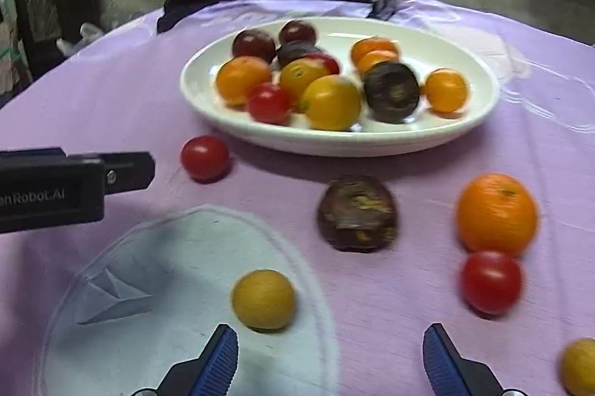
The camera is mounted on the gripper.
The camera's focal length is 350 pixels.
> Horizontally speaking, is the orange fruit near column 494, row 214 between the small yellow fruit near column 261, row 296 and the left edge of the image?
no
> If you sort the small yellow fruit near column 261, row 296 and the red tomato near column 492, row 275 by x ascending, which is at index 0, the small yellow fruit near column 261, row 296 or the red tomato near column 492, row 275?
the small yellow fruit
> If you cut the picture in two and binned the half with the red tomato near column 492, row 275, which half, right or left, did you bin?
right
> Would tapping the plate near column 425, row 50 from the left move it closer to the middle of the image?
no
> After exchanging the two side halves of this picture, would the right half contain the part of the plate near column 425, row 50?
no
